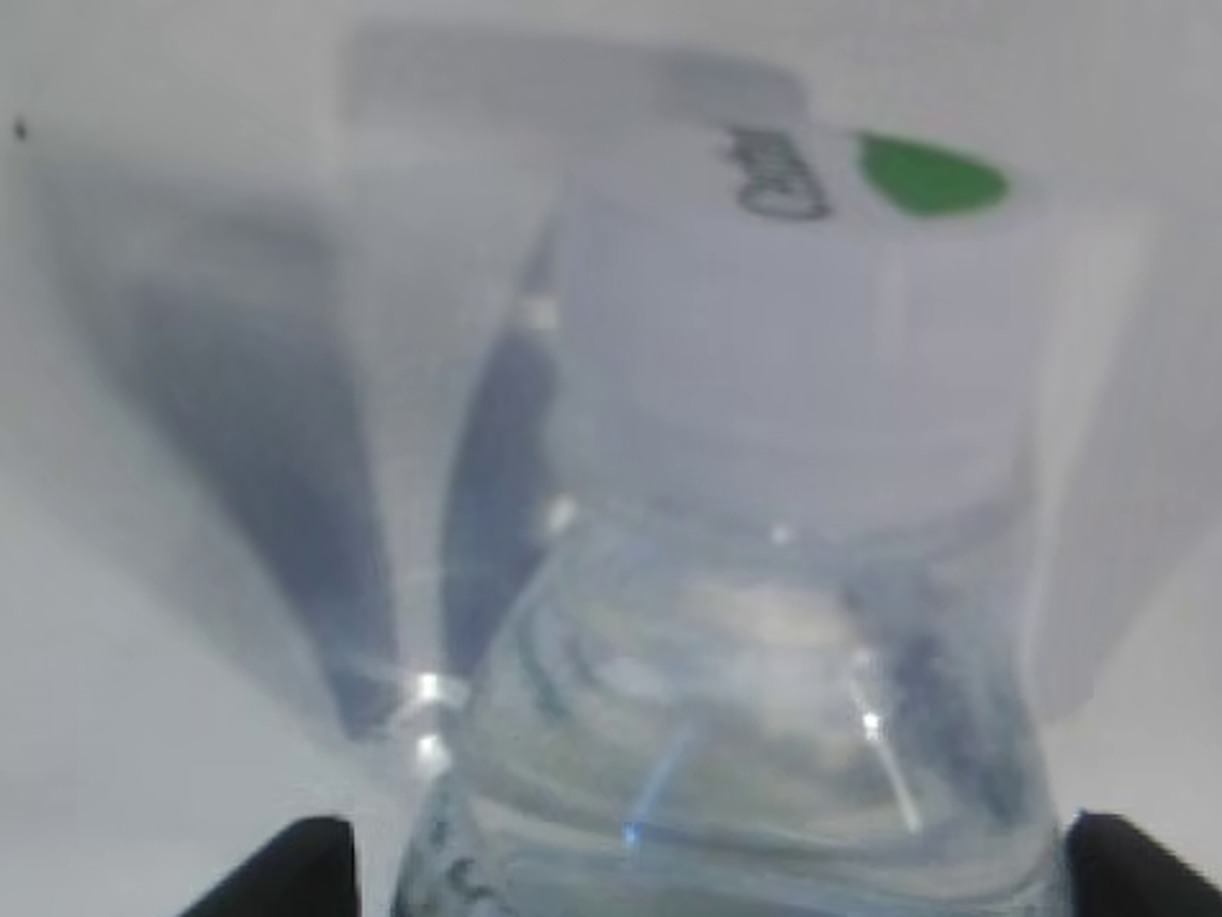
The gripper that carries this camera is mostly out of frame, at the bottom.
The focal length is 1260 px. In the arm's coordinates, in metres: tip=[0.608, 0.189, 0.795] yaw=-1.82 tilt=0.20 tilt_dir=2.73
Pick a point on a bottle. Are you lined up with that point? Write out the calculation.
Bottle: at (761, 854)
Where the gripper would land: (711, 830)
Offset right in the picture ≈ 0.005 m
Offset up in the picture ≈ -0.003 m
Picture right, in the arm's axes = (cos(yaw), sin(yaw)) = (cos(-1.82), sin(-1.82)) = (-0.247, -0.969)
Picture up, in the arm's axes = (-sin(yaw), cos(yaw)) = (0.969, -0.247)
Move = offset right × picture right + offset up × picture up = 0.005 × (-0.247, -0.969) + (-0.003) × (0.969, -0.247) = (-0.004, -0.004) m
New position = tip + move = (0.608, 0.189) + (-0.004, -0.004) = (0.604, 0.185) m
Distance to move = √((-0.004)² + (-0.004)²) = 0.006 m
Lined up (within 0.02 m)? 0.006 < 0.02, so yes
